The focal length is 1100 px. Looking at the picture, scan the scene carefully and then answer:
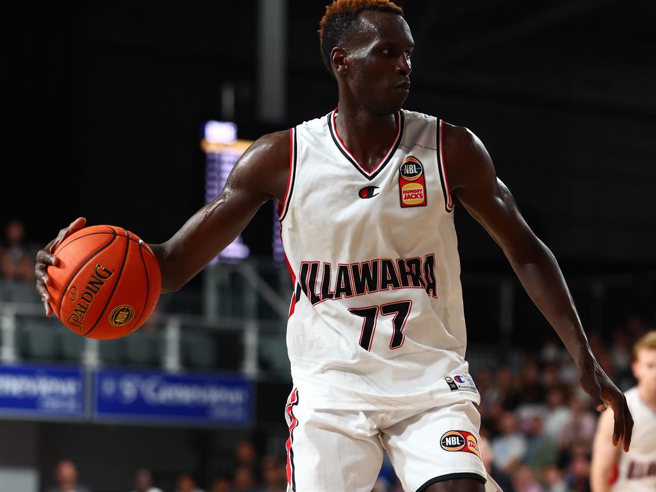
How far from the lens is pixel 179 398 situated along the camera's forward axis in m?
13.2

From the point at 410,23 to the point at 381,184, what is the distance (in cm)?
1362

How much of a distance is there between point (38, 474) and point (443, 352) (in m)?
12.4

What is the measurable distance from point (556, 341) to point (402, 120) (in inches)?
483

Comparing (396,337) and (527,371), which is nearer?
(396,337)

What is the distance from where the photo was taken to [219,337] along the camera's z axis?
13508 millimetres

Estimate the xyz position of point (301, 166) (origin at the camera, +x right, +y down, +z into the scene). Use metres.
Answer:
(-0.08, -0.24, 3.40)

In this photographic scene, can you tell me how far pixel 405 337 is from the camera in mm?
3275

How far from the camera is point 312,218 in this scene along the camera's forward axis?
334 cm

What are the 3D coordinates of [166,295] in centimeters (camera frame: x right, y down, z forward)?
(-202, 62, 1377)

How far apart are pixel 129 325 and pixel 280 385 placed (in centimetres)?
1015

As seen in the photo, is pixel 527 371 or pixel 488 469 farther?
pixel 527 371

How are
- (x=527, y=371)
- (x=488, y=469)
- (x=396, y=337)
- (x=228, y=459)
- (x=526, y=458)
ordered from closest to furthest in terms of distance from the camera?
(x=396, y=337) < (x=488, y=469) < (x=526, y=458) < (x=527, y=371) < (x=228, y=459)

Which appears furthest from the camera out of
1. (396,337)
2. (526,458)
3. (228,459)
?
(228,459)

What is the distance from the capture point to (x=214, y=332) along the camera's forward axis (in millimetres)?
13414

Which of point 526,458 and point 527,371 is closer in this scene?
point 526,458

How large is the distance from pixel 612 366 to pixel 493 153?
8796 millimetres

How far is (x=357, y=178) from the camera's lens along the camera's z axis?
3350 mm

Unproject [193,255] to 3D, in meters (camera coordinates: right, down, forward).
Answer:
(-0.43, 0.03, 3.54)

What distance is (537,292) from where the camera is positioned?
11.1ft

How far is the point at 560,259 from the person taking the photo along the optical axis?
2031 cm

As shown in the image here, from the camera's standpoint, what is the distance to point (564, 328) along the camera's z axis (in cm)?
334

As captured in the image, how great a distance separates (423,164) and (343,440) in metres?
0.87
